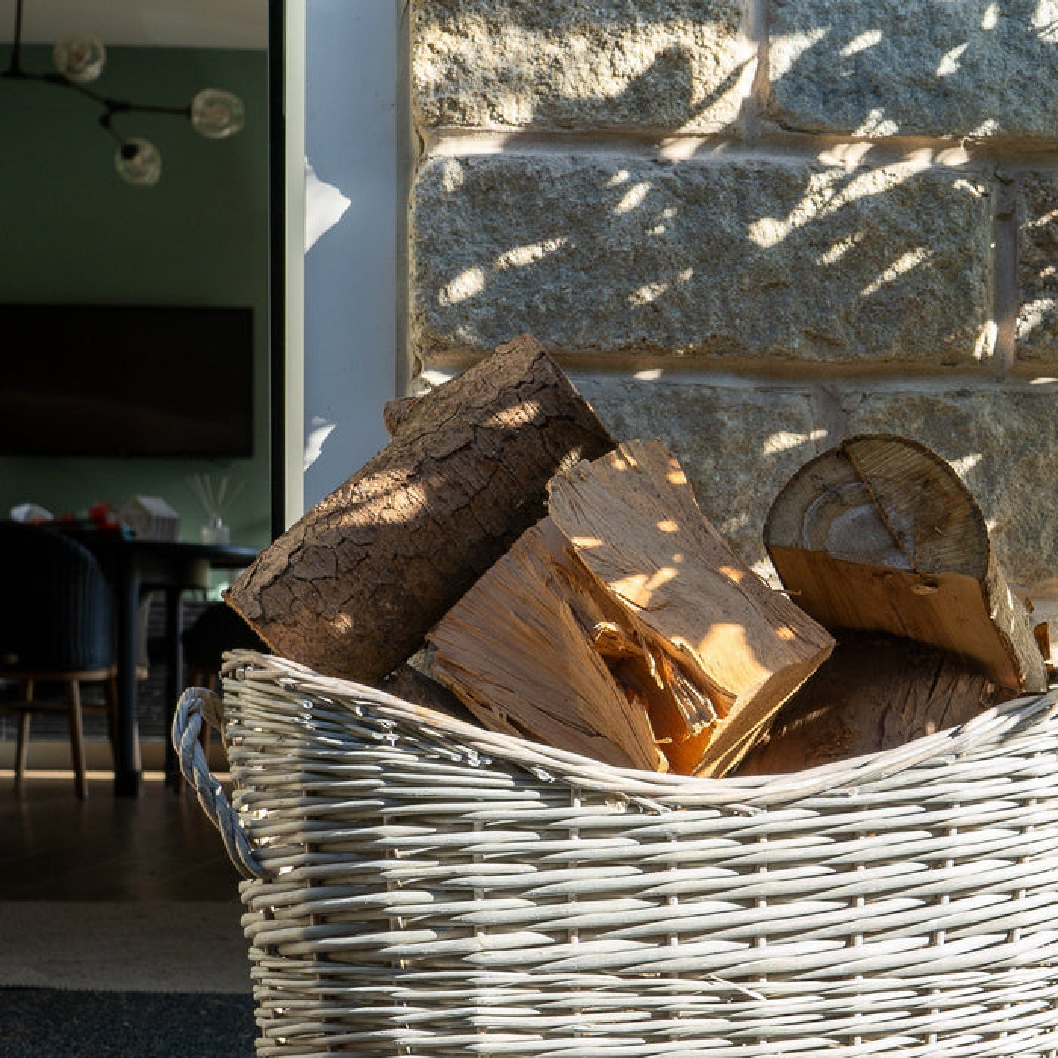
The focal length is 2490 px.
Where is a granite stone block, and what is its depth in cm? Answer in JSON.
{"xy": [698, 256], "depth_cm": 203.0}
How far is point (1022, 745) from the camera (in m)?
1.670
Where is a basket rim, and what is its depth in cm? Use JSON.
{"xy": [692, 787], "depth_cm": 160.1}
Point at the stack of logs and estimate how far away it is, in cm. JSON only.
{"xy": [644, 589], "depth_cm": 162.6}
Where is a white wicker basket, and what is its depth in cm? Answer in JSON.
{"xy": [668, 1001], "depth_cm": 160.8}
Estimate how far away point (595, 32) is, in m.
2.016
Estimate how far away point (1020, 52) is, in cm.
204.4
